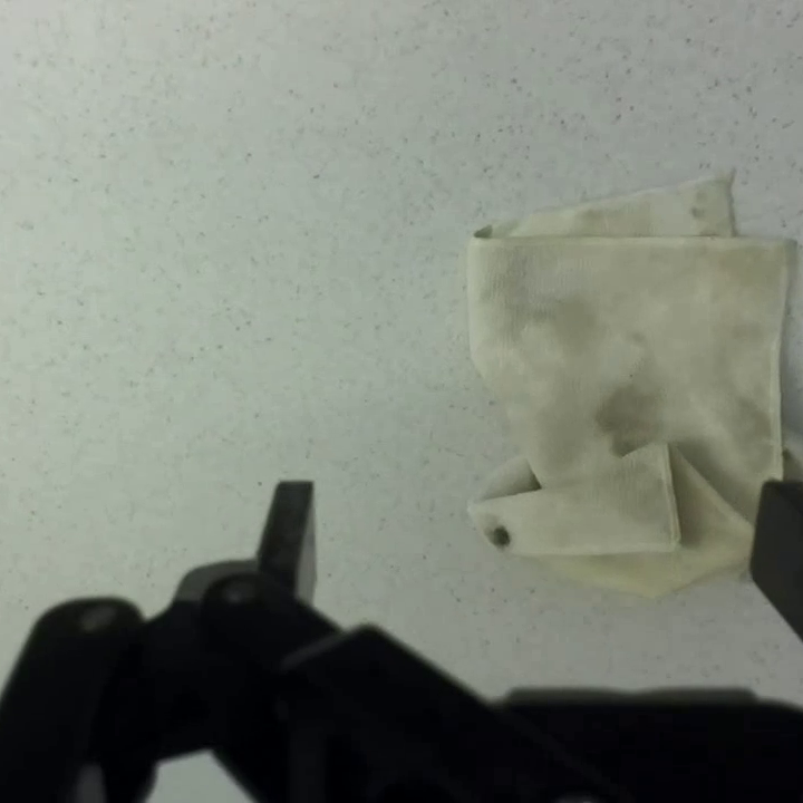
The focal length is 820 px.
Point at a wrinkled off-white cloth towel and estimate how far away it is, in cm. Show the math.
Pixel: (623, 293)
Edges: (630, 195), (634, 592)
Apparent size = sqrt((634 - 630)^2 + (592 - 195)^2) = 397 px
Real size: about 19.0 cm
Distance = focal length * real size / apparent size = 820 * 19.0 / 397 = 39.2 cm
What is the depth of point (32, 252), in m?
0.430
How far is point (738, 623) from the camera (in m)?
0.472
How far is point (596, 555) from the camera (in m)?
0.386
